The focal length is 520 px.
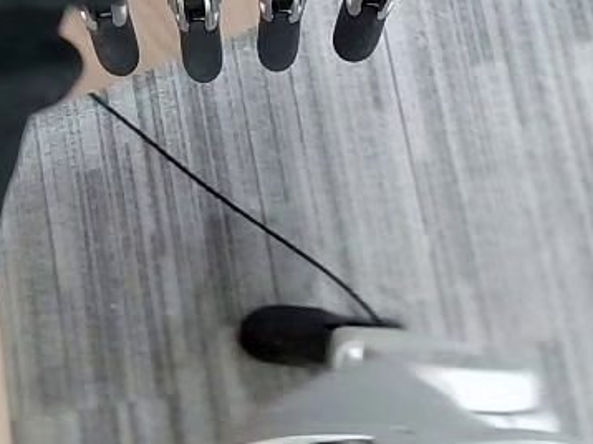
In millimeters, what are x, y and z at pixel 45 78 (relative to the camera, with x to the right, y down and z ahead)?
(-27, -16, 52)

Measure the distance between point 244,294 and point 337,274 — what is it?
10.7 centimetres

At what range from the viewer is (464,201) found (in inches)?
25.25

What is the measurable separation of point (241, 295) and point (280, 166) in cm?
15.7

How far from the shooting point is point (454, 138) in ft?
2.112

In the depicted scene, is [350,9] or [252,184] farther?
[252,184]

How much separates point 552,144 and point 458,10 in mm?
185

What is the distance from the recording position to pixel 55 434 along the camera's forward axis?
0.583 m

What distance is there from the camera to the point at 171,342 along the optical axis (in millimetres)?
598

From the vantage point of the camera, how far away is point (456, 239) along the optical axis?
2.092 feet

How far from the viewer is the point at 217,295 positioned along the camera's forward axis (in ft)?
1.983

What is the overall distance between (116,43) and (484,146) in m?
0.557

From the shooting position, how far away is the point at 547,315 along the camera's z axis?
25.27 inches

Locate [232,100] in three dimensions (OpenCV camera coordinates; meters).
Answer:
(-0.075, -0.146, 0.613)

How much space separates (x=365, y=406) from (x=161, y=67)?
18.69 inches

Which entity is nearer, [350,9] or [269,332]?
[350,9]

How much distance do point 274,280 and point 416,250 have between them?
0.161 metres

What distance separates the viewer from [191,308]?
60.1cm

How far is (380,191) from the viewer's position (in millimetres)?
631

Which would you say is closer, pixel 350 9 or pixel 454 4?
pixel 350 9

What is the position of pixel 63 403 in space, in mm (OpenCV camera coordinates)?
(-269, 213, 584)
